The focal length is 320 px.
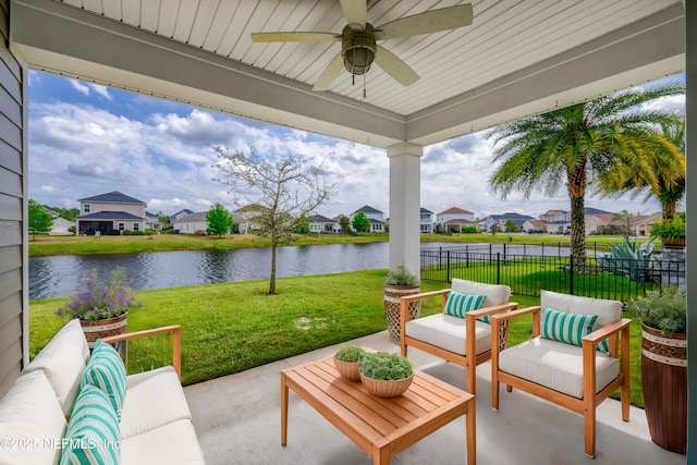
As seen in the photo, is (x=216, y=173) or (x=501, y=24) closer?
(x=501, y=24)

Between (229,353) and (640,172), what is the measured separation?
6.17 meters

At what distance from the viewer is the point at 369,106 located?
4.07 metres

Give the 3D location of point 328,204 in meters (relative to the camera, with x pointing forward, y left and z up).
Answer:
(5.11, 0.32, 0.45)

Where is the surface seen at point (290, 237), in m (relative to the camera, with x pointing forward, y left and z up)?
(5.07, 0.92, -0.09)

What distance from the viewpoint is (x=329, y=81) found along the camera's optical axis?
2557 millimetres

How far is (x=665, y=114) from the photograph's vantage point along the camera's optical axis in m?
4.71

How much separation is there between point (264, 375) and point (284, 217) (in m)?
2.50

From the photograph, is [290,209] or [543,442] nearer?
[543,442]

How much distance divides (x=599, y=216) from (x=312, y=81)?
4.81m

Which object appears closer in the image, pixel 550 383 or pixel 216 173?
pixel 550 383

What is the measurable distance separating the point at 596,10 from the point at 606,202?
3.77m

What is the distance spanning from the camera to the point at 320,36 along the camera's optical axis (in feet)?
6.73

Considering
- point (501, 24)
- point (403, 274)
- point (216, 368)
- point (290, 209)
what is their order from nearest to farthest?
point (501, 24) → point (216, 368) → point (403, 274) → point (290, 209)

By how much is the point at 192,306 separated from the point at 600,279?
638 cm

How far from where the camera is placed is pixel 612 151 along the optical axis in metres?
5.05

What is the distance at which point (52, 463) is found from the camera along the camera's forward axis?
998 mm

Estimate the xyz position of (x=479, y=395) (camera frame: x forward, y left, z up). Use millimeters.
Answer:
(2746, -1125, -1400)

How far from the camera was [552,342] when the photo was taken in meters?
2.56

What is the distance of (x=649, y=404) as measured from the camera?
2.08 m

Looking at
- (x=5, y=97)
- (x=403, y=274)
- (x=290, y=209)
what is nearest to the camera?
(x=5, y=97)

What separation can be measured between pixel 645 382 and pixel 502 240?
3519mm

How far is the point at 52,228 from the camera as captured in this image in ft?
9.46
